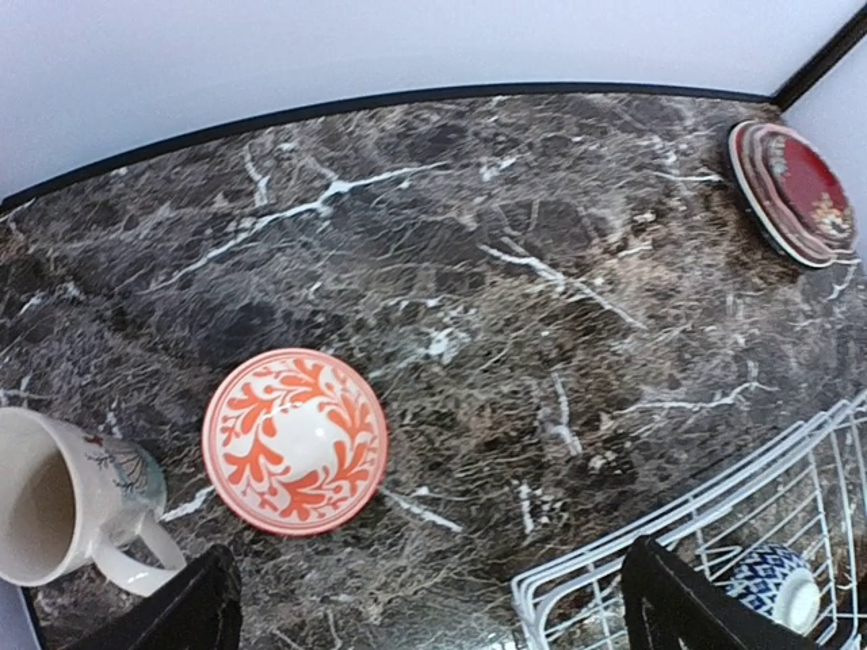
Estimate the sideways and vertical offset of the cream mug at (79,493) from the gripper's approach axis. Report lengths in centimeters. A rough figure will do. left 16 cm, down 5 cm
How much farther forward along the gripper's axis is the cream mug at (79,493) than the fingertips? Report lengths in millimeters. 58 mm
